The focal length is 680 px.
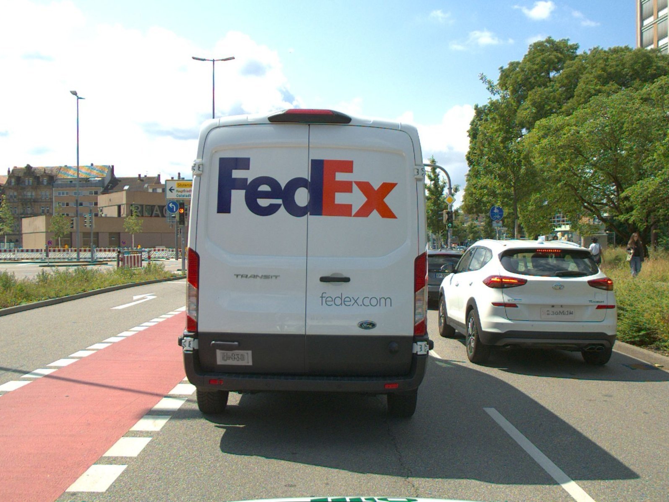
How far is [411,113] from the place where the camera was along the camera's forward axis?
209 inches

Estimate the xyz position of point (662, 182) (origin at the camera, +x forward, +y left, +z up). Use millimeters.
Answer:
(28450, -13742, 2756)

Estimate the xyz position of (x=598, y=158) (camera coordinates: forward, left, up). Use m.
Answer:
(32.75, -12.77, 4.26)

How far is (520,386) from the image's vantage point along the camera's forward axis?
766cm

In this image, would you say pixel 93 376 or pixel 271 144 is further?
pixel 93 376

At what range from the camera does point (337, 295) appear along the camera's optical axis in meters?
5.26

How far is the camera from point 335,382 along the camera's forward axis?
5.04 meters

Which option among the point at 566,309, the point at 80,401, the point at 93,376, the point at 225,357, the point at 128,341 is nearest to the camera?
the point at 225,357

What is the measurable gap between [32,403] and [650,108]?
28901mm

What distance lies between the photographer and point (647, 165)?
2806cm

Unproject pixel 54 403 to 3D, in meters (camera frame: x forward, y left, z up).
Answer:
(6.56, 2.73, -1.41)

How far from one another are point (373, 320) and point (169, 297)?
14.8 m

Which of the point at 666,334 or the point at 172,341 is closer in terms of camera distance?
the point at 666,334

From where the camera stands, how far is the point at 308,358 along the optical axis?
5180 millimetres

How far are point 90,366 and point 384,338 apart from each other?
15.7ft

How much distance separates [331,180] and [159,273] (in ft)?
74.8

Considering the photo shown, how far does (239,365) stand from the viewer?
5.16 m

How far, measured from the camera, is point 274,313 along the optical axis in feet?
17.0

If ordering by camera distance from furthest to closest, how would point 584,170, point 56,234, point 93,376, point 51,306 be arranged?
point 56,234 > point 584,170 > point 51,306 > point 93,376

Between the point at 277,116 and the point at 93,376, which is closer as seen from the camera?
the point at 277,116

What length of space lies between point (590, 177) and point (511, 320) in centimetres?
2436

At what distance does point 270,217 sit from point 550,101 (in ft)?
197

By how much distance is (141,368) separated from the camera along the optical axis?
839 cm
